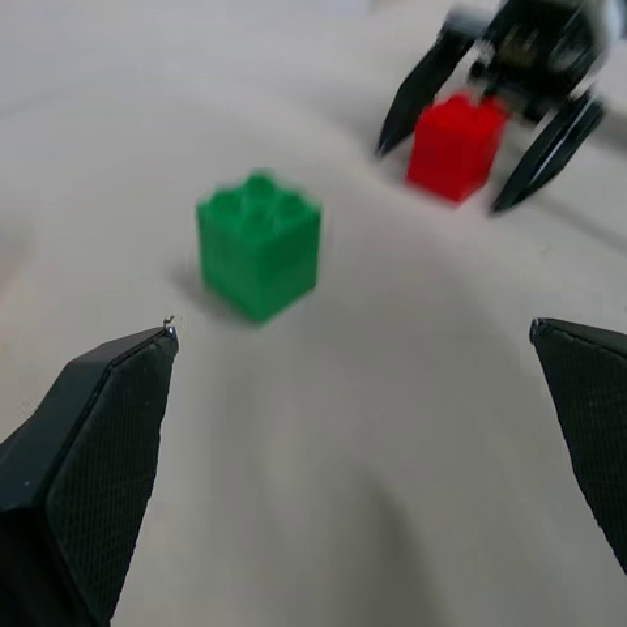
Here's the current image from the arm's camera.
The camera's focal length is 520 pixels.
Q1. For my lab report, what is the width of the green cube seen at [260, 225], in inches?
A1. I'd estimate 1.6in.

